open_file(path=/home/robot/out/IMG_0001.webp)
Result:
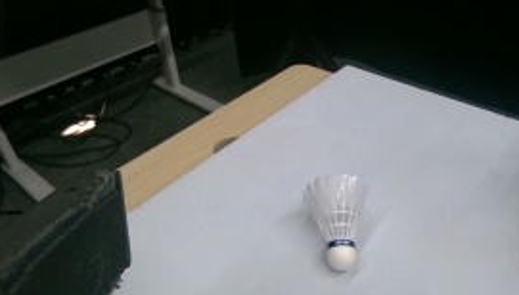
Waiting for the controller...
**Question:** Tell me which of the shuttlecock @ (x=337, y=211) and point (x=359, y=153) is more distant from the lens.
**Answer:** The farther one is point (x=359, y=153).

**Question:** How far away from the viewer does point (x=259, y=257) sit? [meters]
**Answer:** I'd estimate 0.389 m.

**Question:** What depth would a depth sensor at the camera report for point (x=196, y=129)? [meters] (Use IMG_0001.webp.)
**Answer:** The depth is 0.605 m.

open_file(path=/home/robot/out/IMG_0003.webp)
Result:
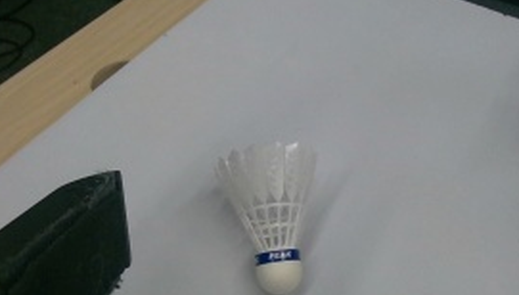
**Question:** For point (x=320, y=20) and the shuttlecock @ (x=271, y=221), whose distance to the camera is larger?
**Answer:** Point (x=320, y=20) lies farther out.

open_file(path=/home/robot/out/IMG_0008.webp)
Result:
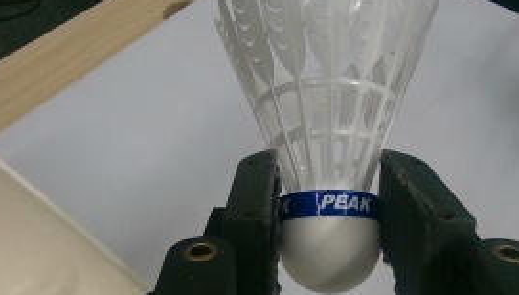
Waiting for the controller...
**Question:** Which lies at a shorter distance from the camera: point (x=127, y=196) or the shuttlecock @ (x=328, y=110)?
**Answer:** It's the shuttlecock @ (x=328, y=110).

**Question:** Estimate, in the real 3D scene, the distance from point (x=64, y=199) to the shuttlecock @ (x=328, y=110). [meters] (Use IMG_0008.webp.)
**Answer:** 0.300 m

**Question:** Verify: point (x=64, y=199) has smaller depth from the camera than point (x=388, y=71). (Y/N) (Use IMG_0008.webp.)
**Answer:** N

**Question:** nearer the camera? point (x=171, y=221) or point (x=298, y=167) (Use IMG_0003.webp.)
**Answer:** Point (x=298, y=167) is in front.

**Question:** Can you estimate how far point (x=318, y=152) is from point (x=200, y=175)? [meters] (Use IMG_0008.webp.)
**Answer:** 0.268 m

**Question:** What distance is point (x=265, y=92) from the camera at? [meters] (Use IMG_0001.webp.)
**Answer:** About 0.674 m from the camera.

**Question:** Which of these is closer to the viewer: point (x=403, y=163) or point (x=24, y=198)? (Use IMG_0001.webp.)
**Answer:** It looks like point (x=403, y=163) is nearer.

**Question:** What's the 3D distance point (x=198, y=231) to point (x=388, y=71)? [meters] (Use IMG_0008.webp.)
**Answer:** Close to 0.255 m.

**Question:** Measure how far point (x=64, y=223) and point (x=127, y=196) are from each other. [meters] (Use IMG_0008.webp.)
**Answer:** roughly 0.171 m

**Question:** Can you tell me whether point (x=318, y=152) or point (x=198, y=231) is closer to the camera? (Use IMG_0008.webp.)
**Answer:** point (x=318, y=152)

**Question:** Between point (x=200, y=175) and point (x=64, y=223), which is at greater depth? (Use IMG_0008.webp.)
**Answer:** I think point (x=200, y=175).

